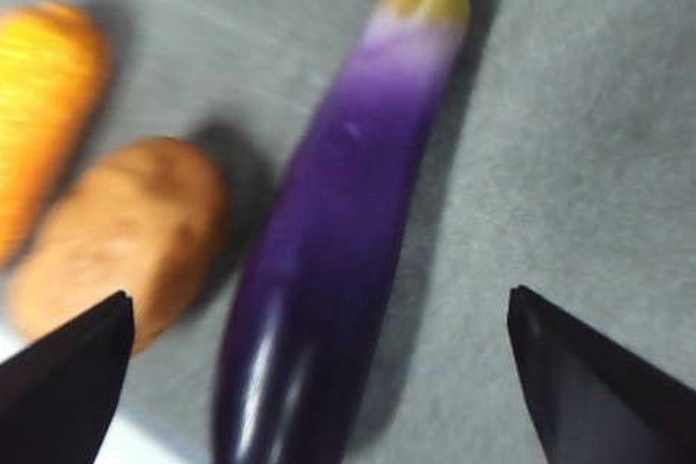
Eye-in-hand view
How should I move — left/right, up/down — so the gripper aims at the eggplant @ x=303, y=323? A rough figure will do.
It needs 6 millimeters to the left and 43 millimeters down.

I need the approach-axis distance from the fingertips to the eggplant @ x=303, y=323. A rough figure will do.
About 57 millimeters.

